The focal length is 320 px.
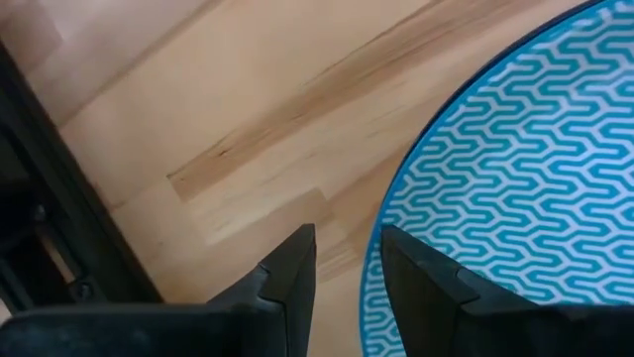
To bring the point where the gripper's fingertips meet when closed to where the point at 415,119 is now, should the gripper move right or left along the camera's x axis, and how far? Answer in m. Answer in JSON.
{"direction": "right", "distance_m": 0.031}

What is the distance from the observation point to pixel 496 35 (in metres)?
0.127

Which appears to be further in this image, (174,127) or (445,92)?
(174,127)

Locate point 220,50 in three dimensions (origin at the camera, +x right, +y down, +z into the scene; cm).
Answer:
(-4.7, -6.2, 15.1)

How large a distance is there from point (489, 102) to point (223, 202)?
0.425ft

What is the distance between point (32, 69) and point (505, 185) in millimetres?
244

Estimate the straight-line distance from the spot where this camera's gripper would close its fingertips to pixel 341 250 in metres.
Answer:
0.050

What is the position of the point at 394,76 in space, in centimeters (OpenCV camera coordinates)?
(3.2, -4.5, 13.8)

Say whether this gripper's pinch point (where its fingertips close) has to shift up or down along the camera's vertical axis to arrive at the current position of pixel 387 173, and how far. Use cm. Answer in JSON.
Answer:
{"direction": "up", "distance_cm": 2.3}

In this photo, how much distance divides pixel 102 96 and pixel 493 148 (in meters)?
0.191

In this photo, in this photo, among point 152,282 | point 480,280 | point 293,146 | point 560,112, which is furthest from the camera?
point 152,282

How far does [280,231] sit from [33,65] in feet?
0.533

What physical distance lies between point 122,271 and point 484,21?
0.209 metres

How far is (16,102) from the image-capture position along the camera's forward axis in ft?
0.538

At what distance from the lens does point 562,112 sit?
0.392 feet

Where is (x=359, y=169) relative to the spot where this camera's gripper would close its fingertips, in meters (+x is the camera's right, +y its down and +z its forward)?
(0.008, -0.025, 0.038)

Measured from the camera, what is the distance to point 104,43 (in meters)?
0.162

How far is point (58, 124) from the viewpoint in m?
0.177

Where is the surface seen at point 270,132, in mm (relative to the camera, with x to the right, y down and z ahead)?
(-23, -23, 153)

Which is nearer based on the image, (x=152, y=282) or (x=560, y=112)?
(x=560, y=112)

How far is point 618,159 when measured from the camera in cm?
11.9

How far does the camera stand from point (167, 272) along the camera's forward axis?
0.593ft

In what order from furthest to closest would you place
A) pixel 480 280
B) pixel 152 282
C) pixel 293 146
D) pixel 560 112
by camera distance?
pixel 152 282 > pixel 293 146 > pixel 560 112 > pixel 480 280

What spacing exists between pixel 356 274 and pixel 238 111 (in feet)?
0.321

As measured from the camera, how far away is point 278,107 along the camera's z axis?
5.92 inches

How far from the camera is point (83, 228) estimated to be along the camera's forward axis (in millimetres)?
163
